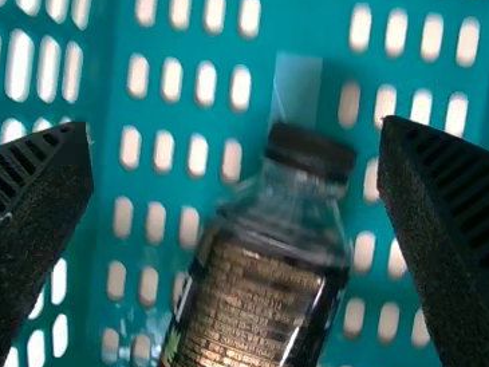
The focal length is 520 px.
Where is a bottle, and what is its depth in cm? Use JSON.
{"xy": [265, 280], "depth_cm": 20.3}
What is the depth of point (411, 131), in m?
0.124
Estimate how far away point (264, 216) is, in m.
0.213
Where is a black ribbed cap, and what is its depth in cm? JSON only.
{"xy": [296, 146], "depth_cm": 22.0}
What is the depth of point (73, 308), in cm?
27.3
